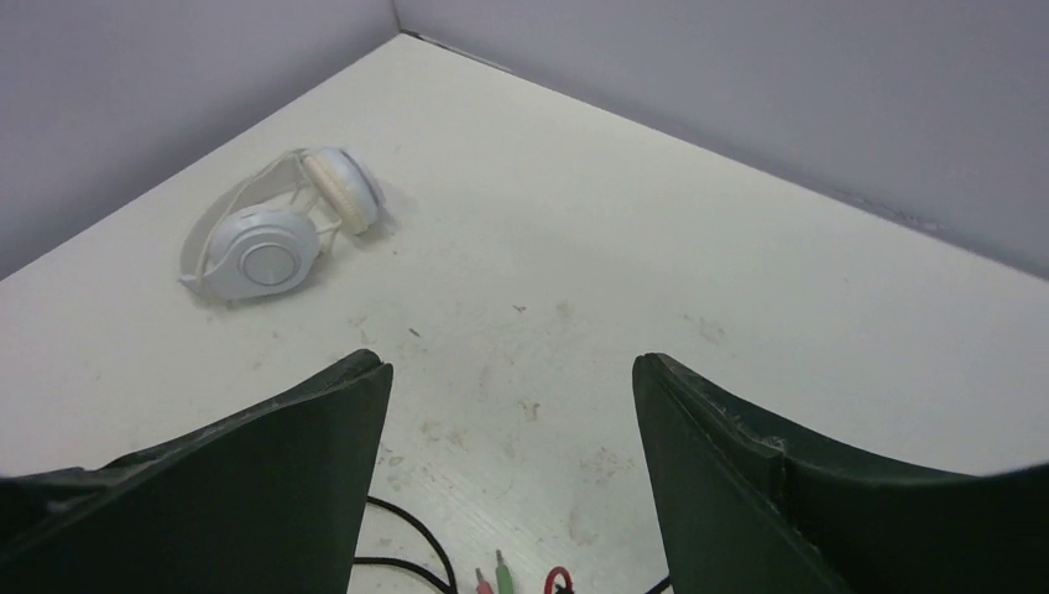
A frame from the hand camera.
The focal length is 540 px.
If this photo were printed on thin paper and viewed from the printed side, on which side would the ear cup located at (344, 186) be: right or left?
Left.
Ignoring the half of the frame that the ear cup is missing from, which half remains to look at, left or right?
Left.
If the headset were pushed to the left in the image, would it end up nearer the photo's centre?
No.
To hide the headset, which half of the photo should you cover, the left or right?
Left.
